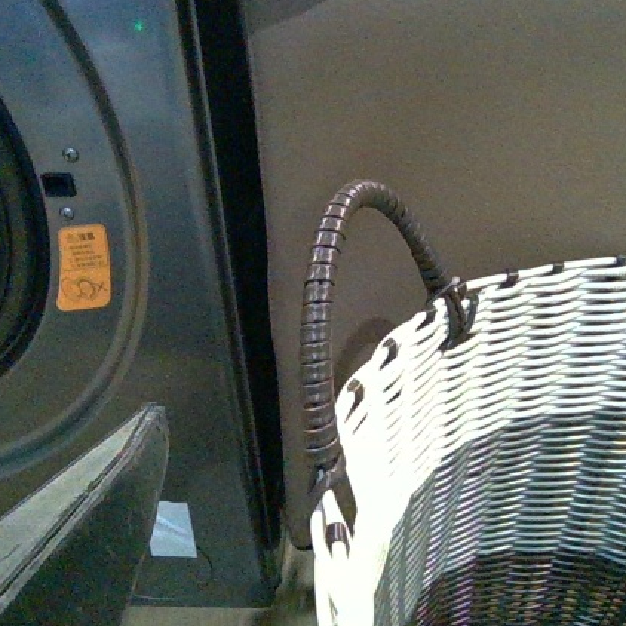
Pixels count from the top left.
**Which of the two, the washing machine seen at (57,294) or the dark handle seen at (324,447), is farther from the gripper's fingertips right now?**
washing machine

**To withdraw sideways from the woven basket seen at (488,439), should the gripper move to the left or to the right?**
left

**Starting at the washing machine seen at (57,294) in the picture, would you move down or up to reach the woven basket seen at (488,439)?**
down

**The woven basket seen at (488,439) is fixed. To meet it, should the dark handle seen at (324,447) go farther from the camera or closer to the camera? Reply with one of those two words.**
farther

